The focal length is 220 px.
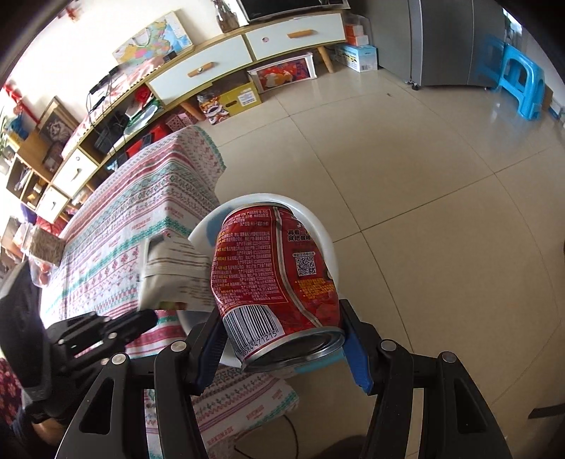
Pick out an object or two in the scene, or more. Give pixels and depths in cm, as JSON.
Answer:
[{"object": "white bin", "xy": [321, 229], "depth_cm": 20.4}, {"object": "red can", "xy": [275, 279], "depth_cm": 9.3}, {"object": "wrapper", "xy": [172, 271], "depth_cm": 19.2}, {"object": "patterned cloth", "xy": [123, 229], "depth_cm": 28.9}]

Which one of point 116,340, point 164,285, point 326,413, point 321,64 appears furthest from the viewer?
point 321,64

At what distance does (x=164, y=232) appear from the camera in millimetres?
261

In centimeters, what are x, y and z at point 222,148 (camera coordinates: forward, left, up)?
(80.4, 25.3, 41.4)

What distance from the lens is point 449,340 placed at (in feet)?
1.190

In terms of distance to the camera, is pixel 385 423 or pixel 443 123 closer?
pixel 385 423

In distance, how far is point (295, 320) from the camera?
0.084 metres

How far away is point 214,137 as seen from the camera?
2.815 ft

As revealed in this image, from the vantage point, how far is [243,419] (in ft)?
0.689

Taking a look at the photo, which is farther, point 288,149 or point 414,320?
point 288,149

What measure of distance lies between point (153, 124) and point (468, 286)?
1490mm

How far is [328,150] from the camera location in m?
0.653

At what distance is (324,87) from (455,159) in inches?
26.93

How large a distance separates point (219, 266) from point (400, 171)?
64.2cm

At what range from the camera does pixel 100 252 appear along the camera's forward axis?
0.293m

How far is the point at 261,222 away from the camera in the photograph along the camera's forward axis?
0.100 m

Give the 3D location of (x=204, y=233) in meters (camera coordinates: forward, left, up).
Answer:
(0.261, 0.100, 0.019)

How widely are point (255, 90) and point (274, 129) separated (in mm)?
284
